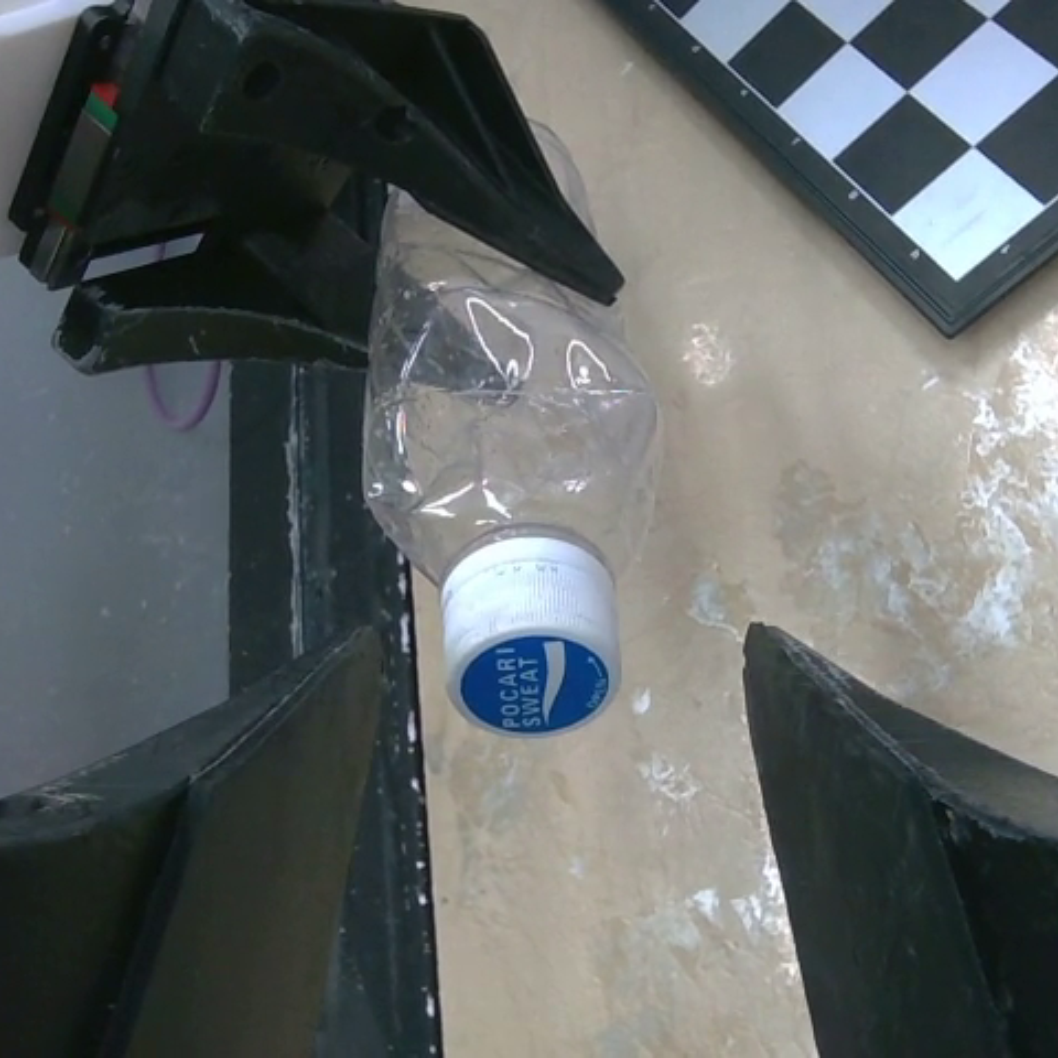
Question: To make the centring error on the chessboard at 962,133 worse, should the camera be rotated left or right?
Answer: left

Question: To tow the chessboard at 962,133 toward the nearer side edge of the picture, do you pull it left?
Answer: no

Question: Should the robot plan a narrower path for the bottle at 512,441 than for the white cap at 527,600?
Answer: no

